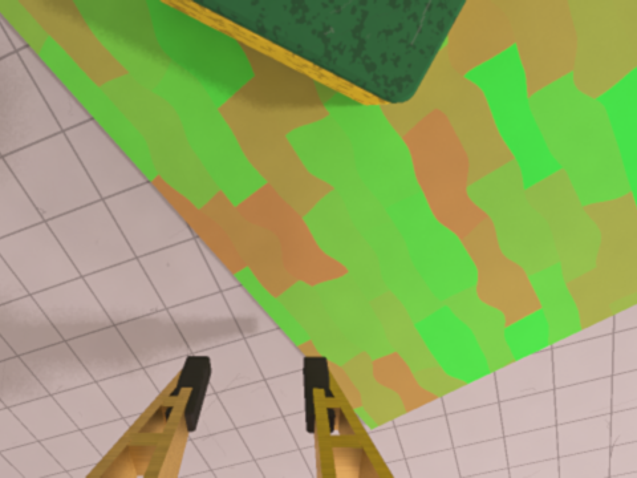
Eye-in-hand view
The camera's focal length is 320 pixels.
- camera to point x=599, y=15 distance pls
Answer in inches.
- Roughly 3.6 inches.
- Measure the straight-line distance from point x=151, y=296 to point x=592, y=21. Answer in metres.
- That's roughly 0.156 metres.
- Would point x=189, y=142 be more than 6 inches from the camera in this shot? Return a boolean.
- False
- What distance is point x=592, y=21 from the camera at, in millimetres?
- 93 millimetres from the camera.
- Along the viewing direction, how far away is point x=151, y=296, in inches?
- Roughly 4.4 inches from the viewpoint.
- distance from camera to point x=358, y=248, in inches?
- Depth: 4.4 inches.
